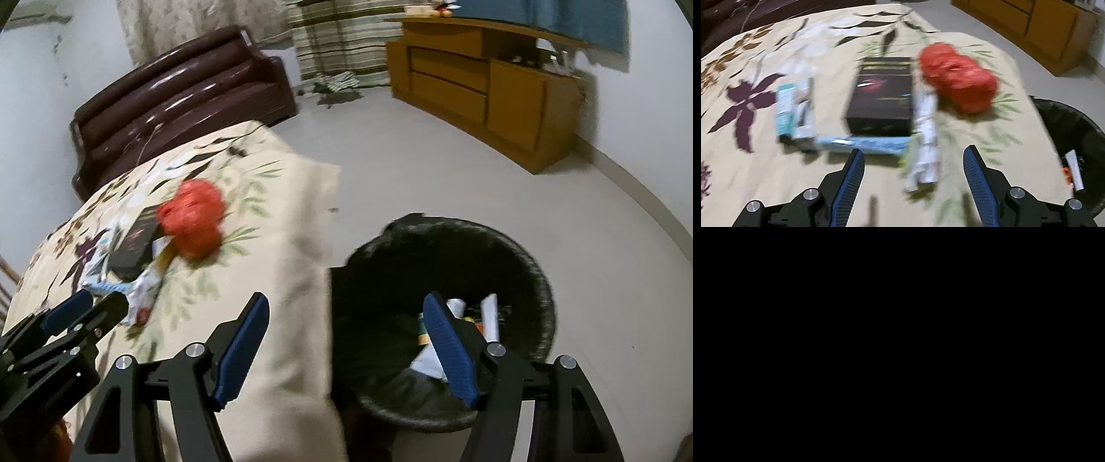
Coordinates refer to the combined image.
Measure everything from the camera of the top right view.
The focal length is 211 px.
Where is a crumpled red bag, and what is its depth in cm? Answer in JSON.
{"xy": [958, 81], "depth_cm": 17.2}
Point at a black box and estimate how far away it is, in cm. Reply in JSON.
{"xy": [883, 95], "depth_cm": 17.7}
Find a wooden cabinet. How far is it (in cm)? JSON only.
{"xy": [1023, 0], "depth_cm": 120.1}
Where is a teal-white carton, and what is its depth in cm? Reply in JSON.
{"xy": [785, 112], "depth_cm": 17.2}
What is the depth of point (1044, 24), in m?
1.121
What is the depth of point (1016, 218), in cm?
6.1
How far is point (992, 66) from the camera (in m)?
0.238
